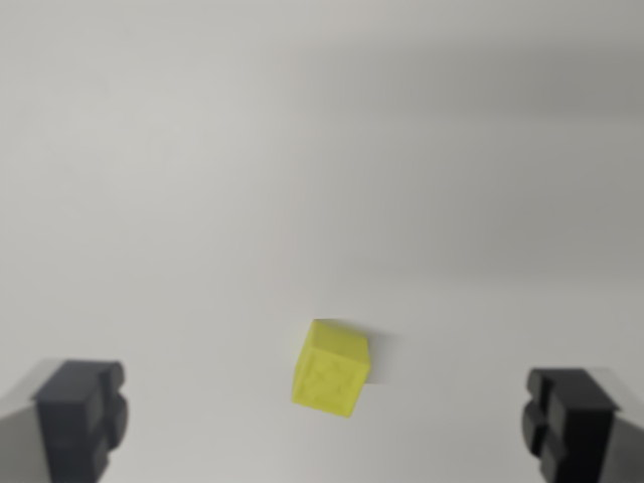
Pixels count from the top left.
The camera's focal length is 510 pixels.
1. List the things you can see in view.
A yellow block, two dark gripper fingers, a pale grey surface
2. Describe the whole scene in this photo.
The view looks down on a plain, pale grey surface with some soft, darker shadow bands across it. A yellow block sits in the lower middle, turned at an angle. The dark tips of a gripper come in from the lower left and lower right edges.
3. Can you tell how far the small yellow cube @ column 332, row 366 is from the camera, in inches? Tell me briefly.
16.9 inches from the camera.
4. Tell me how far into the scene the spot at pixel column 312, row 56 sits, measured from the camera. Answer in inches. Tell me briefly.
I'd estimate 16.0 inches.
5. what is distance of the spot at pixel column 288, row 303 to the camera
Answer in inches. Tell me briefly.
18.5 inches.
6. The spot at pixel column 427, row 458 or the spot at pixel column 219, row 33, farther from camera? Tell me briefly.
The spot at pixel column 427, row 458, it's more distant.
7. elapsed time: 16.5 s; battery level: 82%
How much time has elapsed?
16.5 s
